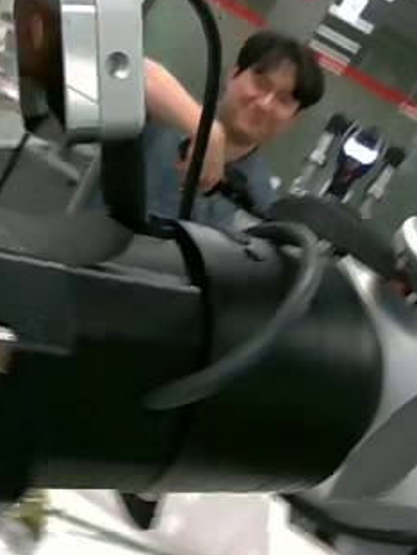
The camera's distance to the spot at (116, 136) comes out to 0.185m.
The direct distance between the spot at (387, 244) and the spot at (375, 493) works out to 0.099m.
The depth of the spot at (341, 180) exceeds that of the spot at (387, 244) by 4.099m.
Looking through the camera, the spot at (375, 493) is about 0.284m away.
